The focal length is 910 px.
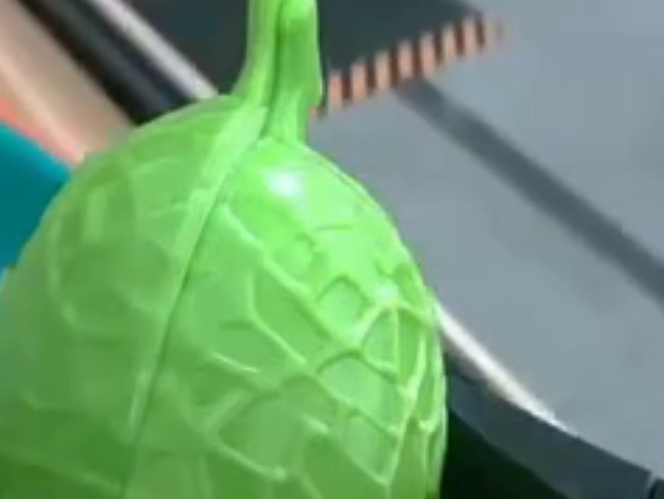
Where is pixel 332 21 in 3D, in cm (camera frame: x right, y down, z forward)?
(-0.7, -46.5, 190.6)

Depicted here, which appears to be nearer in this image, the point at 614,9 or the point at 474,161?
the point at 474,161

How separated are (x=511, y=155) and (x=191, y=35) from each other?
0.639m

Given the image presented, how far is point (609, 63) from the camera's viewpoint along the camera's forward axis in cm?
207.0

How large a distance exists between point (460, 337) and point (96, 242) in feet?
0.758

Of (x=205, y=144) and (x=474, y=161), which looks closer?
(x=205, y=144)

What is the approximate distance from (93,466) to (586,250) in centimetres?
164.7

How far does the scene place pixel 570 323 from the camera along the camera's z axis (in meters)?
1.545

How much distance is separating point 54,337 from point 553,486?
0.150 feet

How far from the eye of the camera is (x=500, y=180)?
1738 mm

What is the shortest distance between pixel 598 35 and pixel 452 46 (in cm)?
37.6

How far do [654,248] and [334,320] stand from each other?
67.36 inches

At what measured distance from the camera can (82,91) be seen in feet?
1.183

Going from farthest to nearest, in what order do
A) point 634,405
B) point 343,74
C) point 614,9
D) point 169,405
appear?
1. point 614,9
2. point 343,74
3. point 634,405
4. point 169,405

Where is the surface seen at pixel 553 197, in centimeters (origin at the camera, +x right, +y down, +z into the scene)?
(37.6, -9.2, 174.2)

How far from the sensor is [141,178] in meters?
0.087

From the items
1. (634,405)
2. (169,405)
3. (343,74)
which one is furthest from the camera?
(343,74)

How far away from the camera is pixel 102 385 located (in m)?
0.078

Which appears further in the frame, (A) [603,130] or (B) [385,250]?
(A) [603,130]

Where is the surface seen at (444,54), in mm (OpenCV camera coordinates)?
(213, -392, 1932)

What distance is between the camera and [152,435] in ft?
0.251

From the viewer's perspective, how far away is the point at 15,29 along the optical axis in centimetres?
37.8

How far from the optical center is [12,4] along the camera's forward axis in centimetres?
38.9
